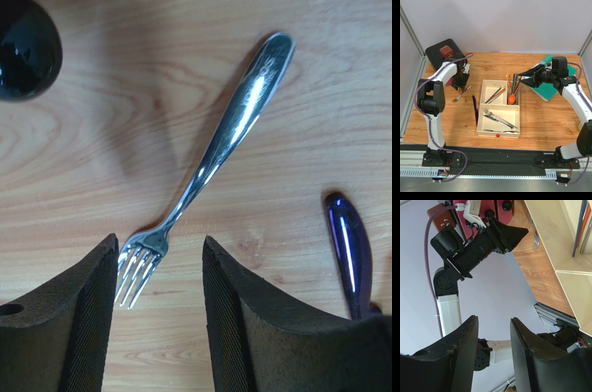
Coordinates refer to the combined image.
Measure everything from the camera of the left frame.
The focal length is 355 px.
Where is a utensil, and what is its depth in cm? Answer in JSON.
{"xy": [348, 249], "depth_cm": 18.1}
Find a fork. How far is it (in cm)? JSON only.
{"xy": [225, 139], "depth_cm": 14.8}
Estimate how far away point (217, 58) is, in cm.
13.2
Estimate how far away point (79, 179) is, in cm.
17.4
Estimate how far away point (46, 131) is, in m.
0.158
